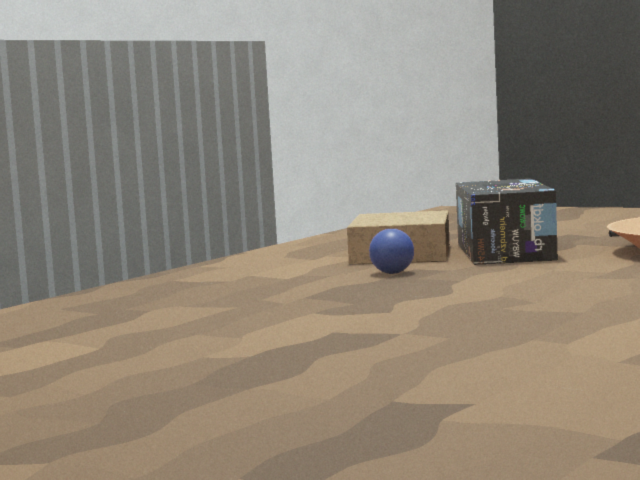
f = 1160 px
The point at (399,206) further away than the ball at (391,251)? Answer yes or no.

Yes

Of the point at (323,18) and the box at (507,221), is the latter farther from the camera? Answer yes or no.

No

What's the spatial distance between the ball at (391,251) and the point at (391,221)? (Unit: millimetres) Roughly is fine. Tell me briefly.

About 108 mm apart.

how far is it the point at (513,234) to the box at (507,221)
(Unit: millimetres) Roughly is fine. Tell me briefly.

About 13 mm apart.

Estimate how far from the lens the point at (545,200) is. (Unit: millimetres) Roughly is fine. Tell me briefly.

Approximately 1044 mm.

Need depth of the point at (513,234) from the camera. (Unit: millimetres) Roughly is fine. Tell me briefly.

Roughly 1048 mm from the viewpoint.

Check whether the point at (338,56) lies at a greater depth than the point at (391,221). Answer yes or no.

Yes

